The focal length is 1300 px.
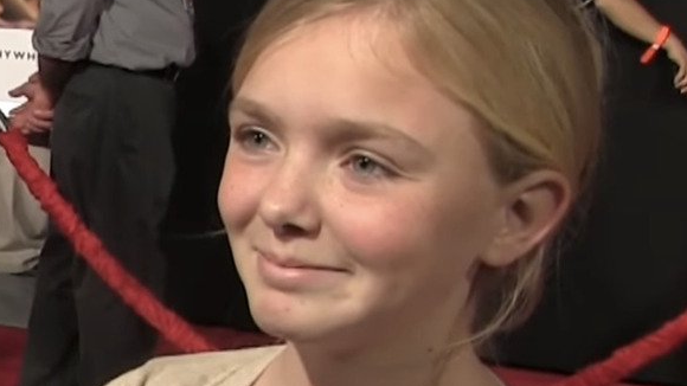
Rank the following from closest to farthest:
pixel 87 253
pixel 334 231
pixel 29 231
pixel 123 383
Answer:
pixel 334 231 → pixel 123 383 → pixel 87 253 → pixel 29 231

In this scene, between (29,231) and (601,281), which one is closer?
(601,281)

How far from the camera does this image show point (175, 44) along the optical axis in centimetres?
265

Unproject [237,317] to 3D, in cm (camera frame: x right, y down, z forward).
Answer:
(-29, 34, 357)

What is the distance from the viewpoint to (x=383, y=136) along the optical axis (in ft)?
3.21

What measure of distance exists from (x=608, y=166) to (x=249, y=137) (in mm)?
2291

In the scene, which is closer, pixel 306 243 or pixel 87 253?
pixel 306 243

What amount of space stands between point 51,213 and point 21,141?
0.15 meters

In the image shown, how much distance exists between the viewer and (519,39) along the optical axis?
103cm

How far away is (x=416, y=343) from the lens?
42.6 inches

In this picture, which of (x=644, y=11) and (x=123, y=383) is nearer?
(x=123, y=383)

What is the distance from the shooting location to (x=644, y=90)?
3.14 meters

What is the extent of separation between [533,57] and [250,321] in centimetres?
260

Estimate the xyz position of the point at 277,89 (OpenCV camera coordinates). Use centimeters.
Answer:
(-5, -8, 101)

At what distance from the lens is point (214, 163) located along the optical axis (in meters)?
3.42

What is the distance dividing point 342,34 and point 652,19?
223cm

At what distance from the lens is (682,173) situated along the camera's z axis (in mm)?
3181

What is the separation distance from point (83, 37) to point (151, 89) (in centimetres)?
17

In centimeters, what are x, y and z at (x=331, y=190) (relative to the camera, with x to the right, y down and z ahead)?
(-1, 0, 98)

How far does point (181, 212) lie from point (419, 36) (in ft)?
8.41

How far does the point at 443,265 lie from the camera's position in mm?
1037

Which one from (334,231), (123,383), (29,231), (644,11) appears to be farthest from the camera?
(29,231)

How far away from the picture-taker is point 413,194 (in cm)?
98
